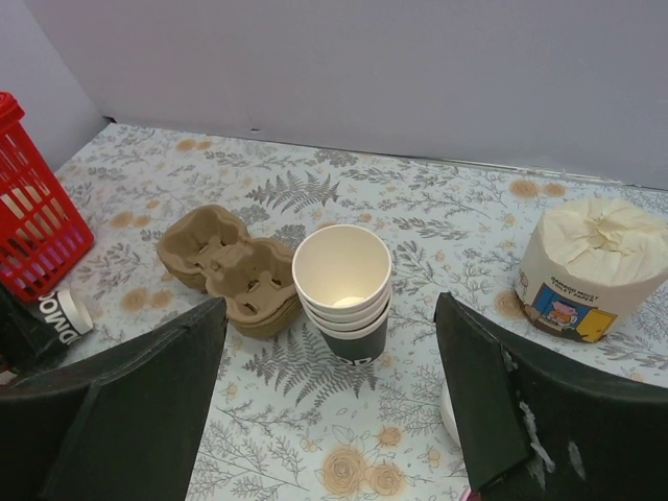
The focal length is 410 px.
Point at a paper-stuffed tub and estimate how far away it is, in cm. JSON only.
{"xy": [595, 261], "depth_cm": 36.9}
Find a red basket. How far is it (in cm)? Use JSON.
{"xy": [45, 234], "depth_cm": 56.4}
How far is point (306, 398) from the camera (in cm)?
44.7
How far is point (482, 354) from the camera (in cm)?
10.3
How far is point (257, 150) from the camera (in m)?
0.75
